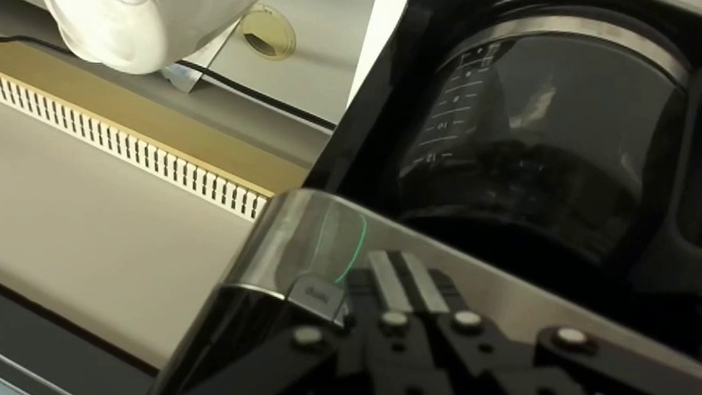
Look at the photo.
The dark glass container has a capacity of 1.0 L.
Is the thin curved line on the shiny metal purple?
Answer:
No, the thin curved line is green.
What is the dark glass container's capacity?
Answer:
The dark glass container's capacity is 1.0 L.
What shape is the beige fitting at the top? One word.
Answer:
Round
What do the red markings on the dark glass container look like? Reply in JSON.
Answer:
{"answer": "The markings are white, not red; they are short lines with figures beside them."}
Using depth, how far is the spot at (382, 256) from the spot at (609, 222)?
Answer:
130 millimeters.
Please compare the spot at (259, 187) and the small grey labelled button at pixel (319, 297) and say which is nearer to the camera.
Answer:
The small grey labelled button at pixel (319, 297).
